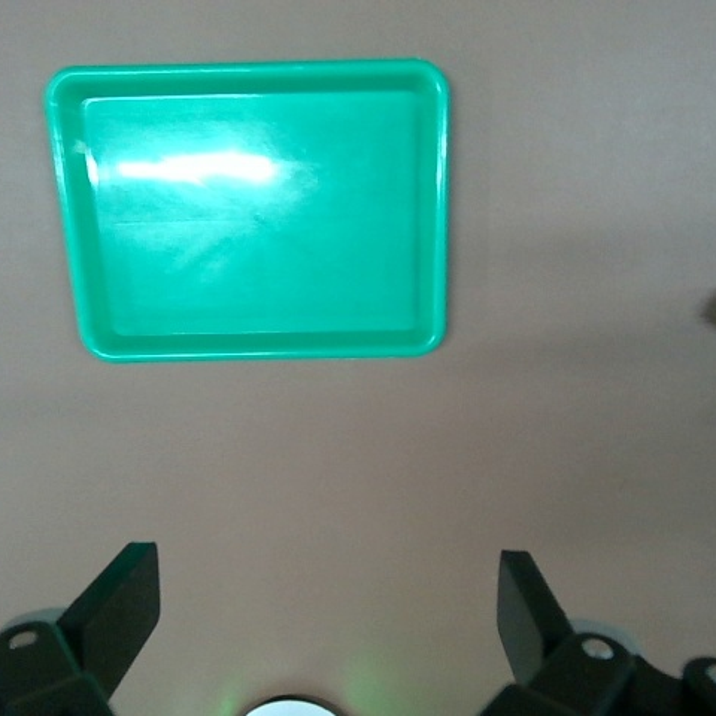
width (the tray located at column 257, row 208): 336 millimeters.
